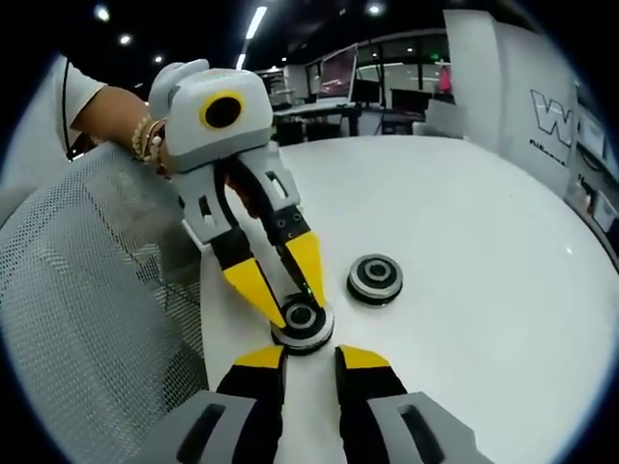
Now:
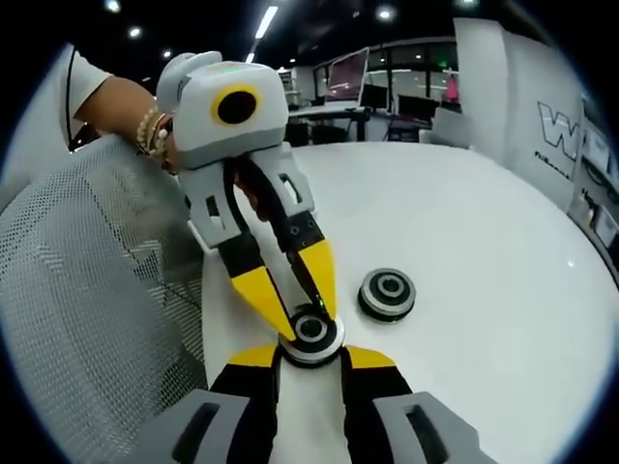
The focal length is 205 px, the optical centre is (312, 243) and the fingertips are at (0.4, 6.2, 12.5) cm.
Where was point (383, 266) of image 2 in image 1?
[370, 252]
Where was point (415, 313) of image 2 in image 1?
[403, 296]
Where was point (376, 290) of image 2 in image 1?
[364, 275]
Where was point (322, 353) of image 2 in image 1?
[311, 339]
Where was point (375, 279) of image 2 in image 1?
[363, 265]
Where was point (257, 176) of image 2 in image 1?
[246, 175]
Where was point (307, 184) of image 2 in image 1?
[292, 180]
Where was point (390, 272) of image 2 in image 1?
[377, 257]
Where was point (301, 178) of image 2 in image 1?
[287, 174]
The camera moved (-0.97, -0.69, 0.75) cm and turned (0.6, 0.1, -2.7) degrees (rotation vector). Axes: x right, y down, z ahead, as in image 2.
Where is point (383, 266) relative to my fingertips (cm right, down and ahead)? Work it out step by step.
Match in image 1: (370, 252)
Lens distortion: too large to triangulate
Depth ≈ 17.7 cm
Right of the camera ≈ 6.4 cm
Down from the camera ≈ 2.1 cm
From the fingertips = (right, down, depth) - fingertips = (6.4, 2.1, 17.7) - (0.4, 6.2, 12.5) = (6.0, -4.1, 5.2) cm
Between the fingers? no
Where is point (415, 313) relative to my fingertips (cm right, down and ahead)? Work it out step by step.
Match in image 1: (403, 296)
Lens distortion: too large to triangulate
Depth ≈ 13.8 cm
Right of the camera ≈ 8.0 cm
Down from the camera ≈ 5.5 cm
From the fingertips = (right, down, depth) - fingertips = (8.0, 5.5, 13.8) - (0.4, 6.2, 12.5) = (7.6, -0.7, 1.3) cm
Between the fingers? no
